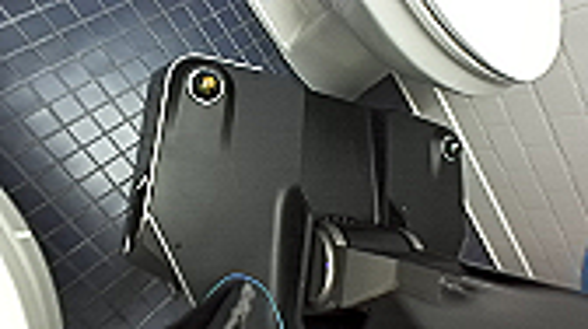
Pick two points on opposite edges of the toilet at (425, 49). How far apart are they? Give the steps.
True size ≈ 55.5 cm
Edge pixels: (281, 49), (554, 49)
Size in the image = 554 - 281 = 273 px
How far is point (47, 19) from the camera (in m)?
0.616
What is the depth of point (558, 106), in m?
0.724
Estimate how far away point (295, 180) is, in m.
0.509
